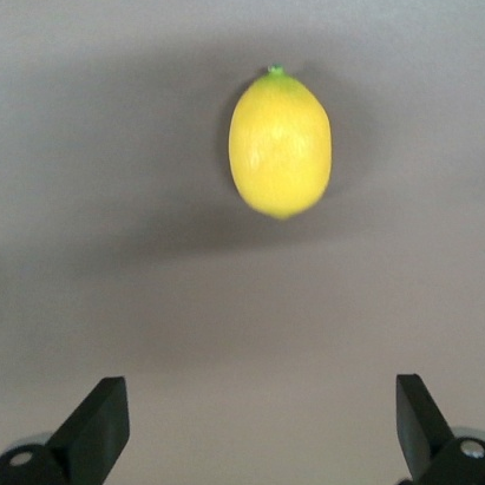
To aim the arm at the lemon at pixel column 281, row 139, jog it 5 mm right and 91 mm up.
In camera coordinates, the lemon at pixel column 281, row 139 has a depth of 255 mm.
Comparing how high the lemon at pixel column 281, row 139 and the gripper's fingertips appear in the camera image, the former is higher.
